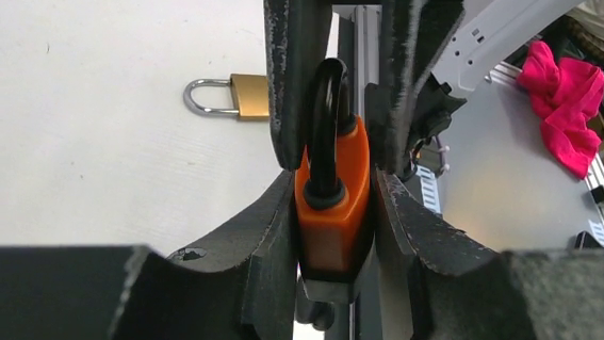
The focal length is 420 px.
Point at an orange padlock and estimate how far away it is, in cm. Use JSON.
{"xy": [332, 227], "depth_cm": 10.6}
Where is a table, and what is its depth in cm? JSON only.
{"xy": [97, 77], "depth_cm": 45.6}
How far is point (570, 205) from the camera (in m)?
0.74
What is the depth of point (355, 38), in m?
0.73
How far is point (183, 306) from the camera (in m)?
0.04
